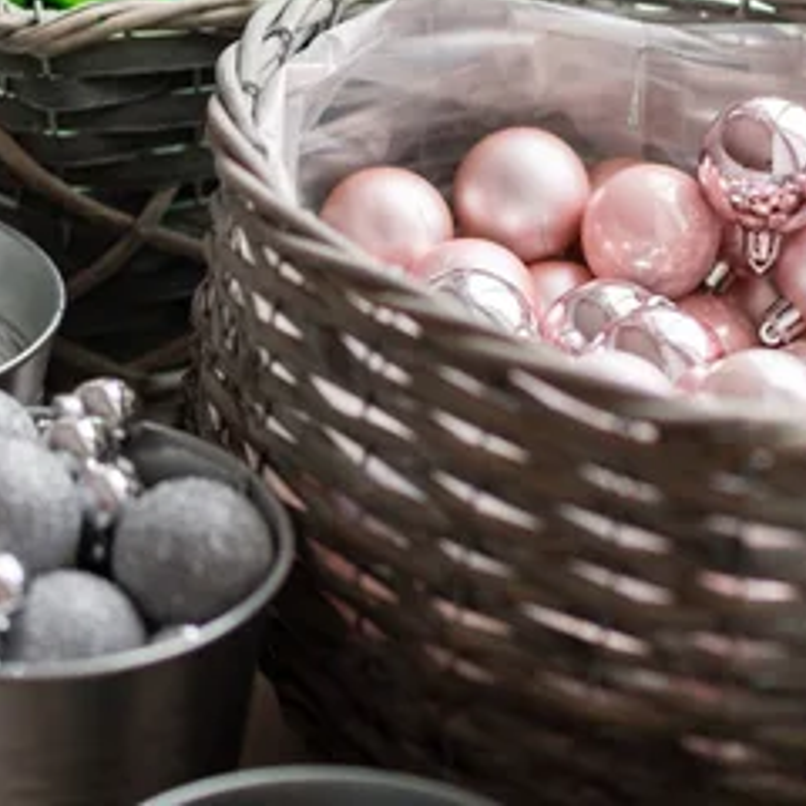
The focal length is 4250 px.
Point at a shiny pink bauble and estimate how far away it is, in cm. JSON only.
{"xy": [767, 172], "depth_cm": 119.9}
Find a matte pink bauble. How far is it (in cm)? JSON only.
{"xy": [653, 230], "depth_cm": 122.3}
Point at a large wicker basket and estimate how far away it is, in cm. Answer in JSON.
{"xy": [112, 58], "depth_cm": 127.5}
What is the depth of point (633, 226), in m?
1.225
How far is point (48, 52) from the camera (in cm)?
126.7
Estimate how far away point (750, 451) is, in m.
1.025
